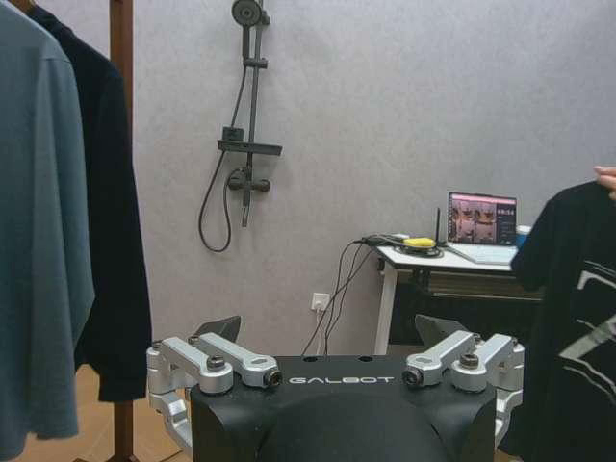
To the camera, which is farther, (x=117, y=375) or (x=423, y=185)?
(x=423, y=185)

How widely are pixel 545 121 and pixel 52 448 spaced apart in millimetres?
2290

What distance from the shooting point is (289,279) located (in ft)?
5.216

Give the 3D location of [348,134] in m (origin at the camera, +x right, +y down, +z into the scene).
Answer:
(0.206, -0.398, 1.490)

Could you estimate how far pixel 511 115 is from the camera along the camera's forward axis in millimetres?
1532

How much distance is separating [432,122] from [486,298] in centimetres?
76.9

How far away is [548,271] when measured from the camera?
72.6cm

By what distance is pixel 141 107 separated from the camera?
55.43 inches

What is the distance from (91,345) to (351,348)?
4.313 feet

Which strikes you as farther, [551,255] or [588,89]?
[588,89]

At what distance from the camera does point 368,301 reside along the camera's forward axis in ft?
5.341

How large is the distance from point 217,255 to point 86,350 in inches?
39.37

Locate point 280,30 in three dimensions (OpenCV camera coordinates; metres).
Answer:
(-0.081, -0.793, 1.394)

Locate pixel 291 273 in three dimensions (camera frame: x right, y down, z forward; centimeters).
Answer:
(-4.3, 21.1, 158.5)

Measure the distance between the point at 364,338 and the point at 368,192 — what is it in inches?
27.43

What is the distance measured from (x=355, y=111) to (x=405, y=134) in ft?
0.793

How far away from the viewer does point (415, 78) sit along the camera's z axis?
147.1 cm

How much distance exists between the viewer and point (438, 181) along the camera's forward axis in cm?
155.4

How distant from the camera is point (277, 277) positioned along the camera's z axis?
5.201ft

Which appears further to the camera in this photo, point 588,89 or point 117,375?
point 588,89

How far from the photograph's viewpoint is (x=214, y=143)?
4.778 ft
